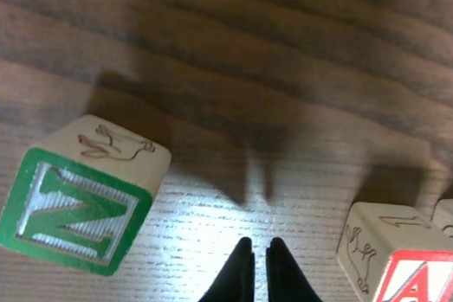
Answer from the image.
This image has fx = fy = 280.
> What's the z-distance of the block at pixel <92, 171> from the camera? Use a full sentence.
Along the camera's viewing axis, the block at pixel <92, 171> is 66 millimetres out.
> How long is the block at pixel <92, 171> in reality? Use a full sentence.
The estimate for the length of the block at pixel <92, 171> is 41 millimetres.
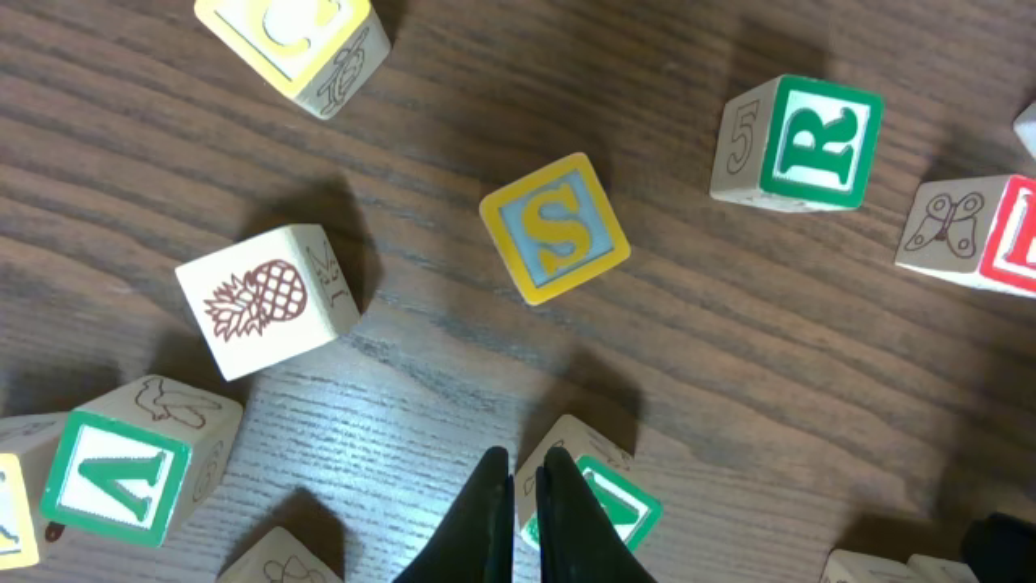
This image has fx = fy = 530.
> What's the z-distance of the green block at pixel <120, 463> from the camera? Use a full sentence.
Along the camera's viewing axis, the green block at pixel <120, 463> is 129 millimetres out.
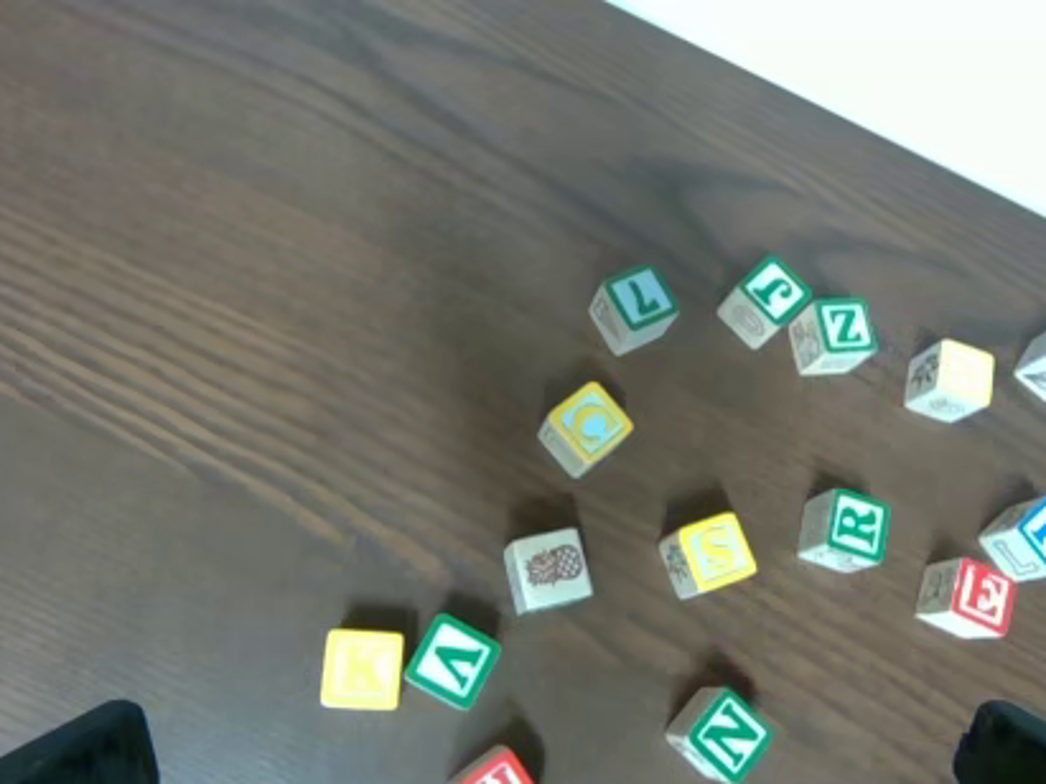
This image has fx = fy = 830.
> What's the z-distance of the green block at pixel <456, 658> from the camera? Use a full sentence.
Along the camera's viewing axis, the green block at pixel <456, 658> is 340 millimetres out.
